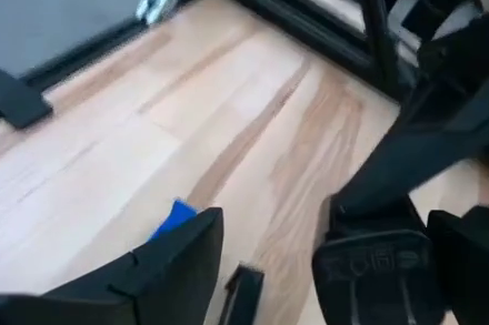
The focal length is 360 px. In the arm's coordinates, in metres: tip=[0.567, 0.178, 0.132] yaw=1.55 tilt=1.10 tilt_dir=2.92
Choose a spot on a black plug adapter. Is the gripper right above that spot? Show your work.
Black plug adapter: at (376, 277)
Spot straight below the gripper: (327, 224)
Gap right in the image: about 0.007 m
Gap up in the image: about -0.019 m
Image right, in the arm's axes = (cos(yaw), sin(yaw)) = (cos(1.55), sin(1.55)) = (0.021, 1.000)
Image up, in the arm's axes = (-sin(yaw), cos(yaw)) = (-1.000, 0.021)
Move = gap right * image right + gap up * image up = 0.007 * (0.021, 1.000) + (-0.019) * (-1.000, 0.021) = (0.019, 0.007) m
Goal = tip + move = (0.567, 0.178) + (0.019, 0.007) = (0.586, 0.185) m
Length of the move = sqrt(0.019^2 + 0.007^2) = 0.02025 m
Lined up (within 0.02 m)? 0.02025 >= 0.02, so no
